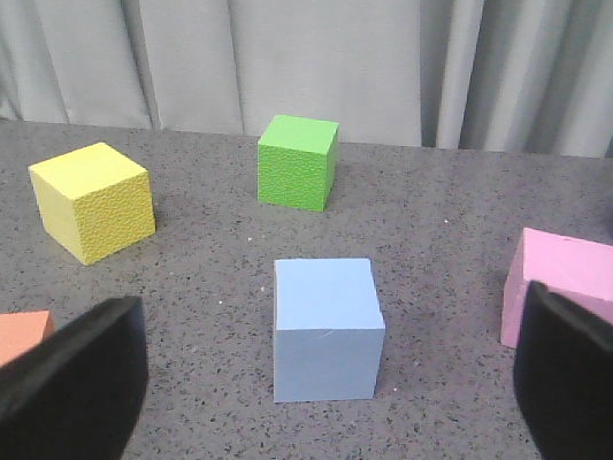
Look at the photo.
Measured from the camera, is the spot at column 561, row 290 farther than the spot at column 415, row 186? (yes/no)
no
How far from the camera would you say the spot at column 330, row 100 is (cm)?
59.1 cm
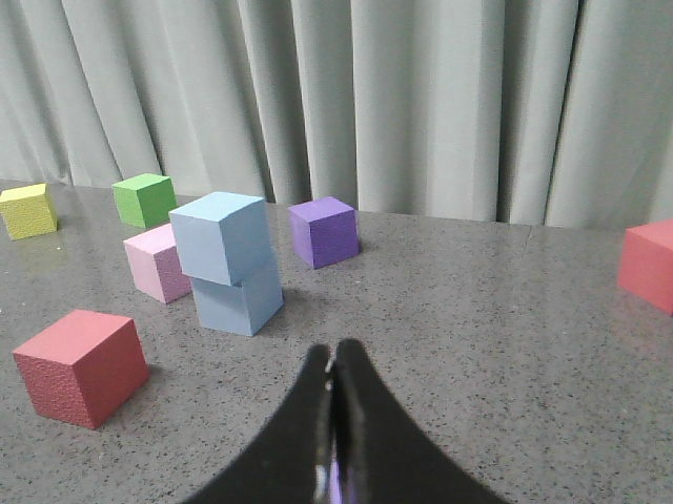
Measured from the camera, is the spot at column 202, row 360 farther than the spot at column 669, row 47? (yes/no)
no
How far from the camera would you say the spot at column 398, row 102 is (cm)?
69.4 cm
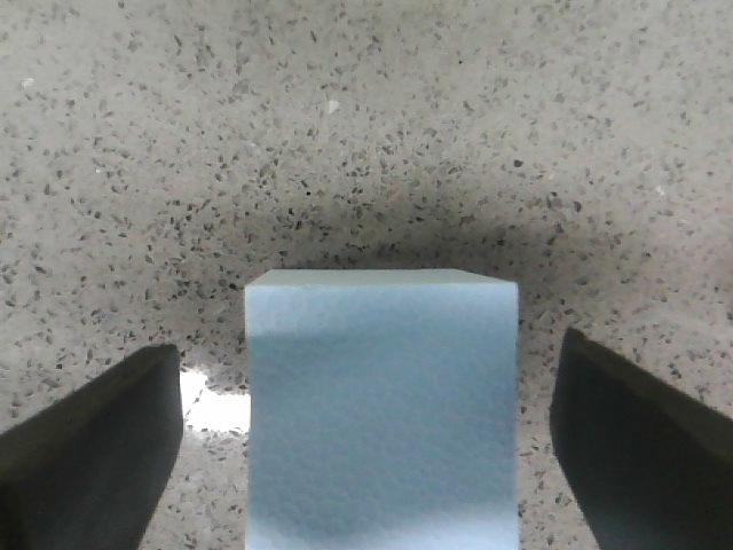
Measured from the camera, is the spot at column 409, row 484 farther than the spot at column 630, row 291? (yes/no)
no
How far from the camera would you say the spot at column 653, row 311 is (cm)?
19.0 cm
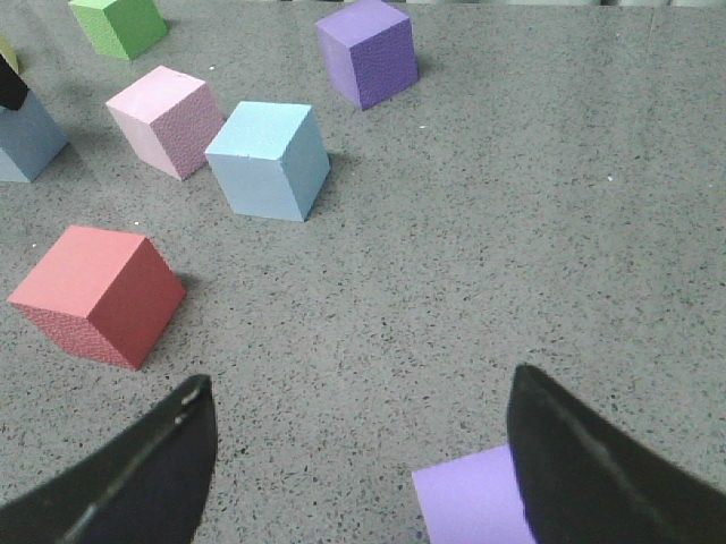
Measured from the camera, is the spot at column 201, row 450 farther than the spot at column 259, row 388? (yes/no)
no
How far from the camera would you say the spot at column 549, row 371 is (cm)?
30.5 cm
